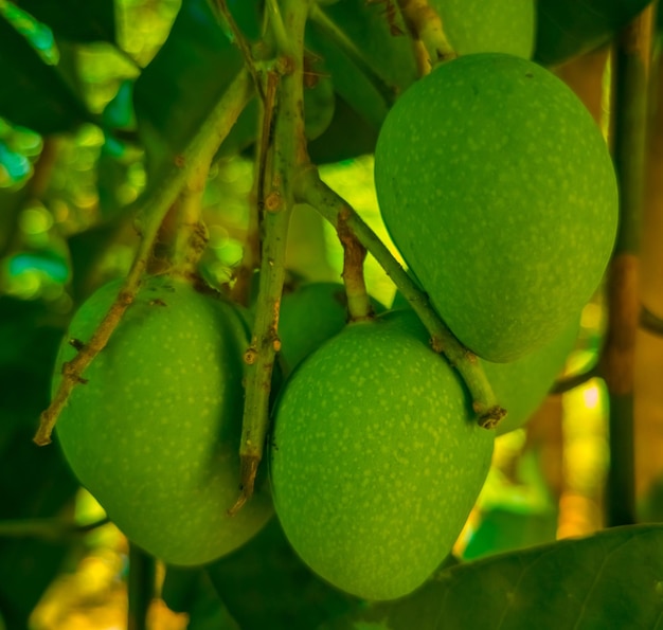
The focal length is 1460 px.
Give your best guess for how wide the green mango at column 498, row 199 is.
Approximately 6.8 centimeters
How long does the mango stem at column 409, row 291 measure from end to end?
Approximately 9.8 centimeters
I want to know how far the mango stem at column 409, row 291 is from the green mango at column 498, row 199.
Approximately 4.8 centimeters
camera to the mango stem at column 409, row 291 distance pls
Approximately 45.5 centimeters
